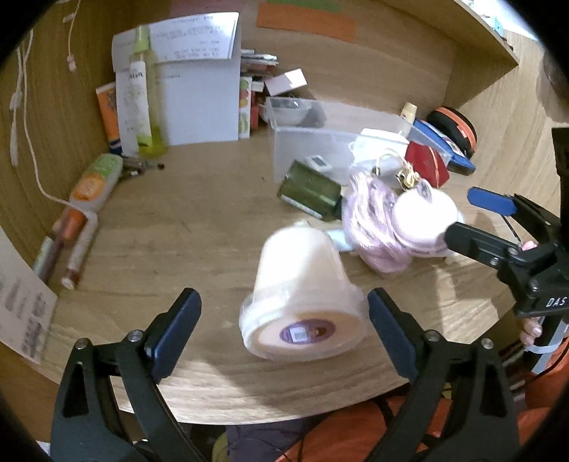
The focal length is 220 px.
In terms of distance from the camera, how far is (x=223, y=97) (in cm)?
28.4

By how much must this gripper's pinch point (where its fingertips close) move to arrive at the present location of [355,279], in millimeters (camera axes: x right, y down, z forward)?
(60, 7, 44)

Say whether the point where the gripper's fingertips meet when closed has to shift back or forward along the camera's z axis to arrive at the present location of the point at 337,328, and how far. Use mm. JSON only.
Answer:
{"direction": "back", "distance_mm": 32}

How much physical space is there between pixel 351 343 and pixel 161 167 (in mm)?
303

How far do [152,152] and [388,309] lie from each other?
1.158 feet

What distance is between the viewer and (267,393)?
10.7 centimetres

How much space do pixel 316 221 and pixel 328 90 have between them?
362 mm

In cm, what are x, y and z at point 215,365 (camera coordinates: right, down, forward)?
(-4.4, 8.7, 11.6)

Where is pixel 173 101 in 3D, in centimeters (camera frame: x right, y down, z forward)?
(-17.6, -20.2, 26.9)

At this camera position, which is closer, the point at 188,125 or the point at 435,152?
the point at 435,152

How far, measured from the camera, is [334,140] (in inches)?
8.68

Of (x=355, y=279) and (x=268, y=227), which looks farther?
(x=268, y=227)

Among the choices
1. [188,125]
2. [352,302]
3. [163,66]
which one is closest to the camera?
[352,302]

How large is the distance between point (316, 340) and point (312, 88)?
0.471m

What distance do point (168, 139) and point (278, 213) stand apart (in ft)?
0.822

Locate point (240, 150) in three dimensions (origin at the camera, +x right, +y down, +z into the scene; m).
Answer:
(-0.068, -0.123, 0.317)

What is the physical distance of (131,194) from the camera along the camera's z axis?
0.222 meters

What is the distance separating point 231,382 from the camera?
0.109 meters

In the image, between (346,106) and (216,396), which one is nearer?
(216,396)

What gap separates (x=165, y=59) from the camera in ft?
0.656

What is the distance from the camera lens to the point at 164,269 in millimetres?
161

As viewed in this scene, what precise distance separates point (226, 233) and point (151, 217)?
0.088 m

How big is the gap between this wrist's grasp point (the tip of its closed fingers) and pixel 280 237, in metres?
0.031

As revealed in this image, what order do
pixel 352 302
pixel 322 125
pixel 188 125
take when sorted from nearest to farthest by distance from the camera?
1. pixel 352 302
2. pixel 188 125
3. pixel 322 125

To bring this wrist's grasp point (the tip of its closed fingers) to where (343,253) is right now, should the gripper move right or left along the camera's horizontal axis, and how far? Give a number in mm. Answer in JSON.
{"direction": "right", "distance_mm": 53}

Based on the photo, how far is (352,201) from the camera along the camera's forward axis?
0.183 meters

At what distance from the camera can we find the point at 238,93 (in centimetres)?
28.4
